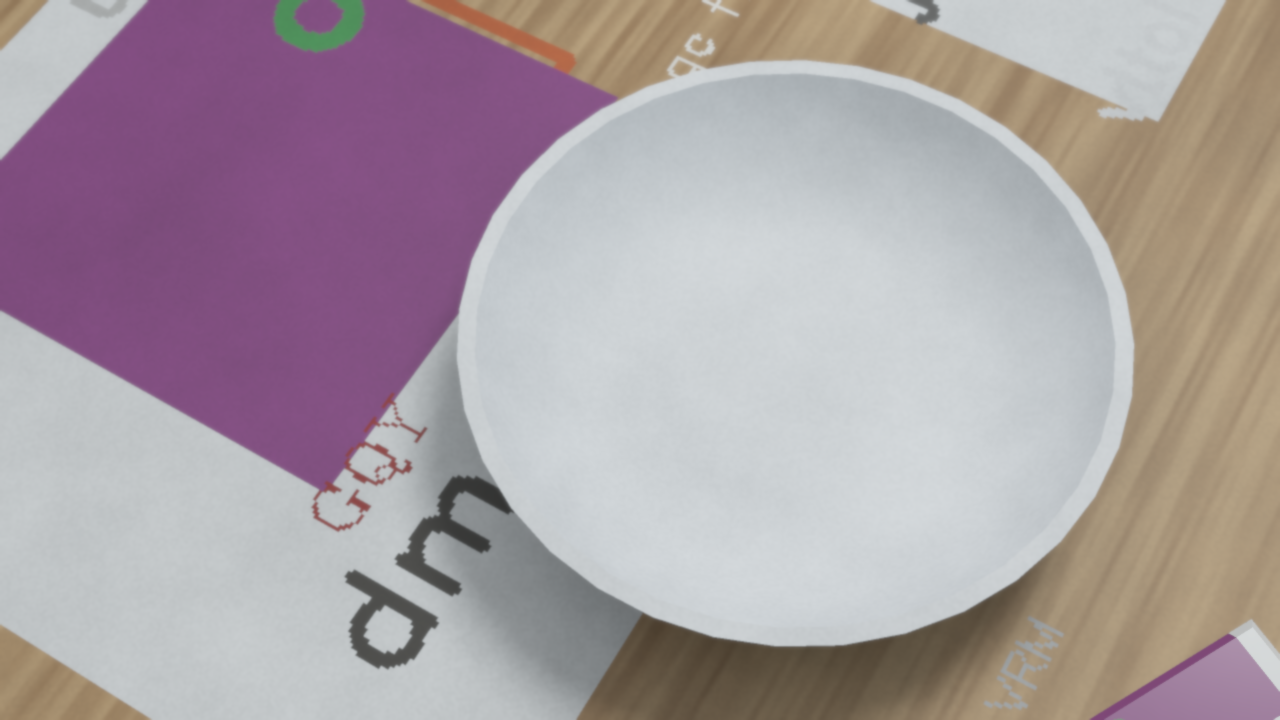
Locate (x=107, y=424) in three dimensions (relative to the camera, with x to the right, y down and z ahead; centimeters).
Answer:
(-9.6, 1.2, 31.3)

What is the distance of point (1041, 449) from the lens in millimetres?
290

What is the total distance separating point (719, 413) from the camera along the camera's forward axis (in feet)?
0.999

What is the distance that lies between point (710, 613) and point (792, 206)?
8.8 centimetres

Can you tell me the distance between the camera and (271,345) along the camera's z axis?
0.319 metres

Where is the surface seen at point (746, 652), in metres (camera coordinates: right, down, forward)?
(0.018, 0.048, 0.287)

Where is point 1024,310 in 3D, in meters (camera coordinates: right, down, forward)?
(0.068, -0.009, 0.306)

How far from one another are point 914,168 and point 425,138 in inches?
3.75

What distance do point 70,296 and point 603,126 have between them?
0.105m

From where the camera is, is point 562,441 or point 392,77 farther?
point 392,77

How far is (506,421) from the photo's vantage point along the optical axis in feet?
0.954

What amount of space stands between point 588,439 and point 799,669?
0.174ft

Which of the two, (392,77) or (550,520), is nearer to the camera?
(550,520)

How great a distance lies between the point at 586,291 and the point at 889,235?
57 millimetres

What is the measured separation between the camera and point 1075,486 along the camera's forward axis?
277mm

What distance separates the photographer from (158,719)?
0.937 ft

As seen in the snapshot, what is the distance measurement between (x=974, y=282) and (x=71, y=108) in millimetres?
181

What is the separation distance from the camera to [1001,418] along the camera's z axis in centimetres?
30.0

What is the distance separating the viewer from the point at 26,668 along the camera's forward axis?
0.291 m

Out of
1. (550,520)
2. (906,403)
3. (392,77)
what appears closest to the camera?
(550,520)

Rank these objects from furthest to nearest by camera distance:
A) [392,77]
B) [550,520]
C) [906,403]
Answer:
[392,77] > [906,403] > [550,520]

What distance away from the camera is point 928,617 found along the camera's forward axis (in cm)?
26.6
